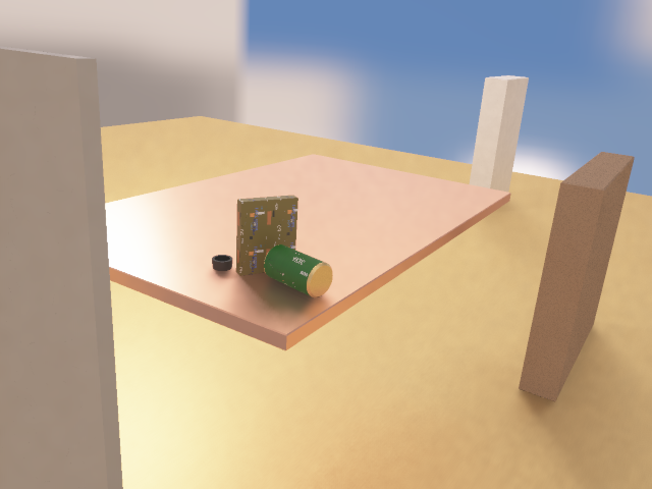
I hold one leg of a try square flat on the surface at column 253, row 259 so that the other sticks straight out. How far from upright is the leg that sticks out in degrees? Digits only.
90
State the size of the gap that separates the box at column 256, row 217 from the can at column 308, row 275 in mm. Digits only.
14
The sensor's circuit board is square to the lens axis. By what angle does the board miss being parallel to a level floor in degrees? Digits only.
70
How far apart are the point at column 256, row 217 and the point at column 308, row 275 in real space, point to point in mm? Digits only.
162
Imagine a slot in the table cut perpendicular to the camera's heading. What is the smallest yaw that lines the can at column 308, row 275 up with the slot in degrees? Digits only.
44
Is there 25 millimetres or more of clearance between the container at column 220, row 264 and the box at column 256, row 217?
No.
